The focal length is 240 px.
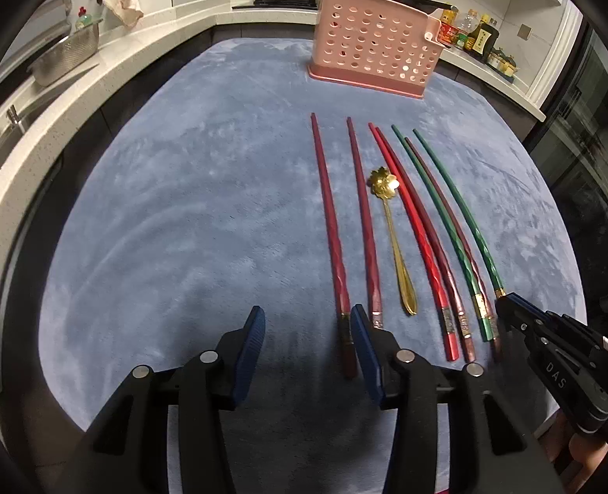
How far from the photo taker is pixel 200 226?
159mm

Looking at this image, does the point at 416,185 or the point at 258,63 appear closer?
the point at 416,185

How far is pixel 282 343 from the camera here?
131 mm

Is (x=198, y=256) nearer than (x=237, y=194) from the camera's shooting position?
Yes

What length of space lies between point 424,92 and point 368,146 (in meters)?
0.249

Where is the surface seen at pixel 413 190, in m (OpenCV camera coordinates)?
(0.096, -0.049, 0.191)

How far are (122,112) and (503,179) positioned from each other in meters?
0.587

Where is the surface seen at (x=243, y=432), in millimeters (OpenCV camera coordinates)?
(-35, 106, 104)

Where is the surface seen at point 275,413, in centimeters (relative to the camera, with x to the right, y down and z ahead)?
(-1.6, 9.4, 11.2)

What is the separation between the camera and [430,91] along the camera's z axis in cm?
32.4

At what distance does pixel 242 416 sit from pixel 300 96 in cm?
31.1

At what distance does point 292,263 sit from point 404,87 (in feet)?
1.064

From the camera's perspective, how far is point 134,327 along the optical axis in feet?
0.402

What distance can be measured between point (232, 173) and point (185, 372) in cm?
15.6

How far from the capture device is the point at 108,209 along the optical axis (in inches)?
6.19

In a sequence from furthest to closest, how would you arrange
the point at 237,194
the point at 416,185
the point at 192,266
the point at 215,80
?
the point at 215,80
the point at 416,185
the point at 237,194
the point at 192,266

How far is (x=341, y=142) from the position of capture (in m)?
0.212

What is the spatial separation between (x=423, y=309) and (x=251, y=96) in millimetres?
280

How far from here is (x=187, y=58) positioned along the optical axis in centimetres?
39.3

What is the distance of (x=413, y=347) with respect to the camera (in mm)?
135

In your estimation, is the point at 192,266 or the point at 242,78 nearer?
the point at 192,266

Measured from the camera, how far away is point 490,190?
0.709 feet

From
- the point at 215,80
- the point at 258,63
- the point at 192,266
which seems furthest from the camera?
the point at 258,63
